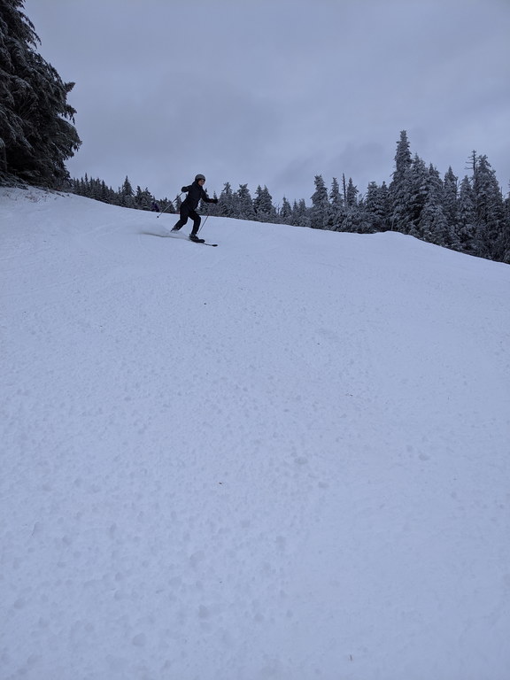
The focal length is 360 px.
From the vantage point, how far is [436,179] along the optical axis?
39.8 metres

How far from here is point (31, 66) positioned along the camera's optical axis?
11680mm

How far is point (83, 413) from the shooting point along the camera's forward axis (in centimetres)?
367

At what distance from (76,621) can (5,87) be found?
1347cm

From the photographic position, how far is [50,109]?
12594 millimetres

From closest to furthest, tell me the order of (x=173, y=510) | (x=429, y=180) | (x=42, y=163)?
(x=173, y=510), (x=42, y=163), (x=429, y=180)

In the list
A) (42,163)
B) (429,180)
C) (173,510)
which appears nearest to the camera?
(173,510)

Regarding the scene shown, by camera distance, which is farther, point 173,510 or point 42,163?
point 42,163

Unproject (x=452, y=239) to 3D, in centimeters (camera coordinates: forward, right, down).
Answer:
(3881, 2107, -1075)

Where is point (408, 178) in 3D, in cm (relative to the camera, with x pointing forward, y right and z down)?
(3784, 1602, -1685)

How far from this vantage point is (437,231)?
34.7 metres

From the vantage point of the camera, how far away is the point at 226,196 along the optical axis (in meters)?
63.3

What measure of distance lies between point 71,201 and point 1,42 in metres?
4.53

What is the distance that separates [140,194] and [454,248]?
59.8m

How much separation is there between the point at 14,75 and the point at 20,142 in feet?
6.07

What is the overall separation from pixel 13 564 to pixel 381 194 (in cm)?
4981

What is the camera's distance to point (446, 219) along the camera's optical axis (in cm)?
3872

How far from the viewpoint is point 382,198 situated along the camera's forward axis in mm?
44531

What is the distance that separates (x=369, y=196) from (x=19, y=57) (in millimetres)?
40513

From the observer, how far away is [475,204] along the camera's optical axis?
42.4 metres

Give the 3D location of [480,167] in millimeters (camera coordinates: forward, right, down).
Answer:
(45344, 28155, -21518)
